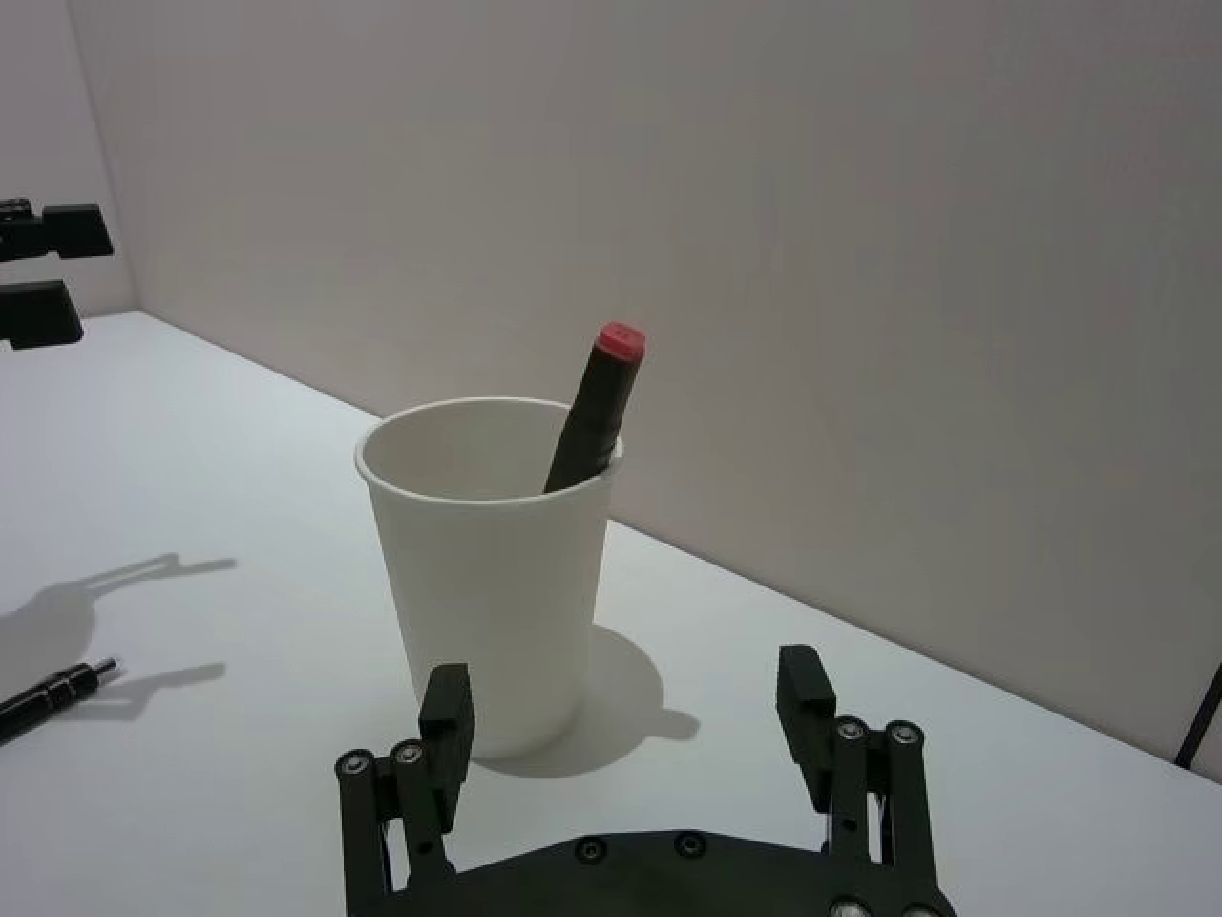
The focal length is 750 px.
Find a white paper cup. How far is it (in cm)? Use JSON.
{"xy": [491, 572], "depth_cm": 22.6}
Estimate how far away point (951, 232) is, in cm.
25.8
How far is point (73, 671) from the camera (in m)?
0.287
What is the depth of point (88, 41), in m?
0.691
